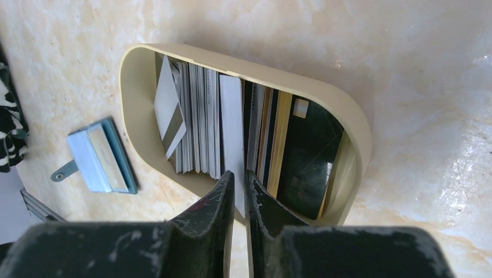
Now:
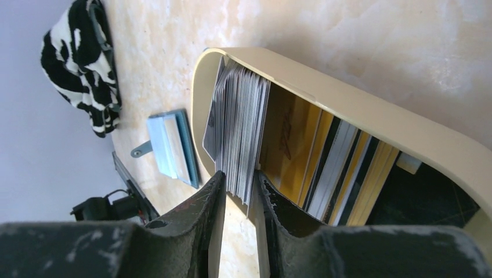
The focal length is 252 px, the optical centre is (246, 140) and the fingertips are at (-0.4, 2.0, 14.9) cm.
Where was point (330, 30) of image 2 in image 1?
[232, 24]
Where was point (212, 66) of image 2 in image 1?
[136, 63]
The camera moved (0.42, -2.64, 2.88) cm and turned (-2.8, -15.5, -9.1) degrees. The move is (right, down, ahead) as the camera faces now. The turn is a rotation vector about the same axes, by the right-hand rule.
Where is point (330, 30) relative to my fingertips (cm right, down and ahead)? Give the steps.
Match in image 1: (232, 24)
Lens distortion: small
Without the rotation = (232, 24) rotated by (2.8, 15.5, 9.1) degrees = (322, 9)
Parallax in y = 9 - 30 = -21 px
Pixels from centre = 9 - 140 = -131 px
Depth = (focal length * move down - pixels from centre * move ahead) / parallax = (252 * (-2.64) - (-131) * 2.88) / (-21) = (-665.28 - (-377.28)) / (-21) = -288 / (-21) = 13.7 cm
Right of the camera = (x - centre x) * depth / focal length = (330 - 246) * 13.7 / 252 = 4.6 cm
Down from the camera = (y - centre y) * depth / focal length = (30 - 140) * 13.7 / 252 = -6.0 cm
Offset = (right, down, depth) - fingertips = (4.6, -6.0, 13.7) - (-0.4, 2.0, 14.9) = (5.0, -8.0, -1.2) cm
Between the fingers? no
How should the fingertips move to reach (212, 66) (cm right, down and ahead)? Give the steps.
Match in image 1: (136, 63)
Lens distortion: small
Without the rotation = (136, 63) rotated by (2.8, 15.5, 9.1) degrees = (222, 45)
Parallax in y = 45 - 66 = -21 px
Pixels from centre = 45 - 140 = -95 px
Depth = (focal length * move down - pixels from centre * move ahead) / parallax = (252 * (-2.64) - (-95) * 2.88) / (-21) = (-665.28 - (-273.6)) / (-21) = -391.68 / (-21) = 18.7 cm
Right of the camera = (x - centre x) * depth / focal length = (212 - 246) * 18.7 / 252 = -2.5 cm
Down from the camera = (y - centre y) * depth / focal length = (66 - 140) * 18.7 / 252 = -5.5 cm
Offset = (right, down, depth) - fingertips = (-2.5, -5.5, 18.7) - (-0.4, 2.0, 14.9) = (-2.1, -7.5, 3.8) cm
Between the fingers? no
